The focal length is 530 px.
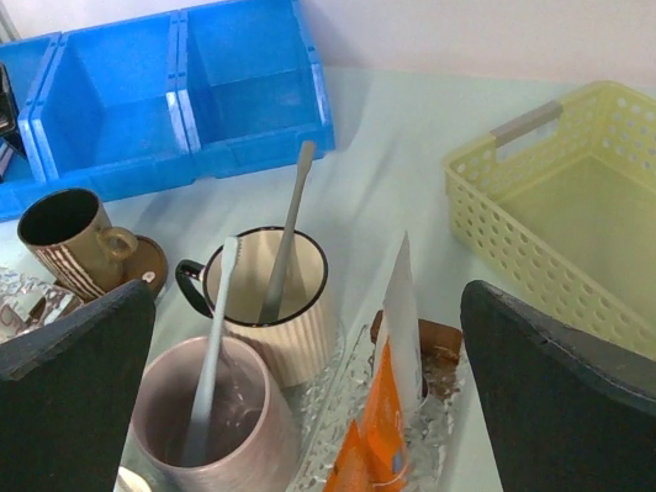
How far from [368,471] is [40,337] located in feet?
0.67

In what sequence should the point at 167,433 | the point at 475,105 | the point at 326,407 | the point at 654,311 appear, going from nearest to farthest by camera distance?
the point at 167,433 → the point at 326,407 → the point at 654,311 → the point at 475,105

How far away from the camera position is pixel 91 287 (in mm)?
443

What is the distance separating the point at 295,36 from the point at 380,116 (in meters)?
0.17

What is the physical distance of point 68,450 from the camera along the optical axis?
3.79 inches

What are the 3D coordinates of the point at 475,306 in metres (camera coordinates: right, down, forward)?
(0.038, 0.016, 0.139)

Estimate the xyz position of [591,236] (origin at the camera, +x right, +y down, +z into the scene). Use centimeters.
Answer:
(23.9, -0.9, 49.0)

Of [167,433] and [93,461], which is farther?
[167,433]

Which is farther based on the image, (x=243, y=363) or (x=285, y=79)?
(x=285, y=79)

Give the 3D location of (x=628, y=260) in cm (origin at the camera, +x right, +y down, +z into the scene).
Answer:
(25.9, 1.2, 46.8)

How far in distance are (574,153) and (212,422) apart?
1.432 ft

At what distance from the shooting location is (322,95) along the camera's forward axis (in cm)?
57.3

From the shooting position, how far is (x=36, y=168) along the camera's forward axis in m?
0.54

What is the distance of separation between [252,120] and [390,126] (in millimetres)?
175

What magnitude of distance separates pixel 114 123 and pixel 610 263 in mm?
603

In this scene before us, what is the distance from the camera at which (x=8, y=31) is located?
0.91 meters

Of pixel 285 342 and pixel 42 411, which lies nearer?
pixel 42 411

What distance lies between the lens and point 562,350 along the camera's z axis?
9.6 centimetres

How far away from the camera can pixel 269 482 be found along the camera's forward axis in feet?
1.11

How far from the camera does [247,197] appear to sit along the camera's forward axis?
567mm

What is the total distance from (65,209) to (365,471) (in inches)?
12.99

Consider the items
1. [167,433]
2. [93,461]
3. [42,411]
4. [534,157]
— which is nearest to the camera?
[42,411]

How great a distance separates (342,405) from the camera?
401 millimetres
